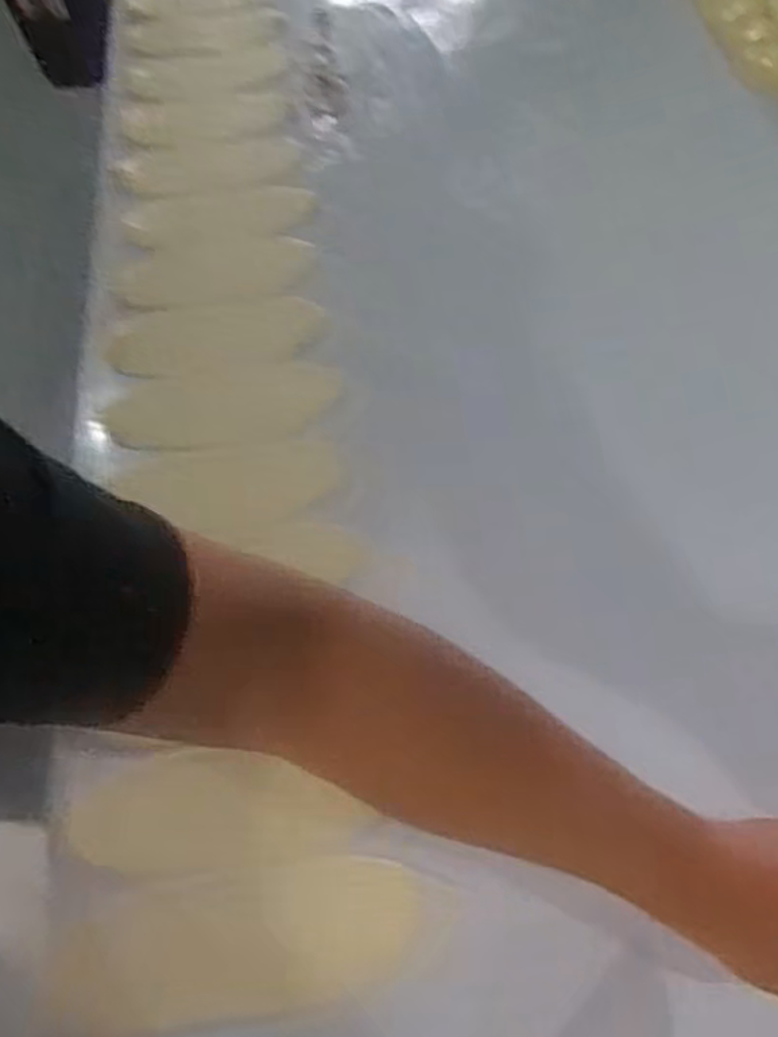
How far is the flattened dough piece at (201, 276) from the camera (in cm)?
82.2
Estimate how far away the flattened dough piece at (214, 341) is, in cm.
77.3
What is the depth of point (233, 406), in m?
0.73
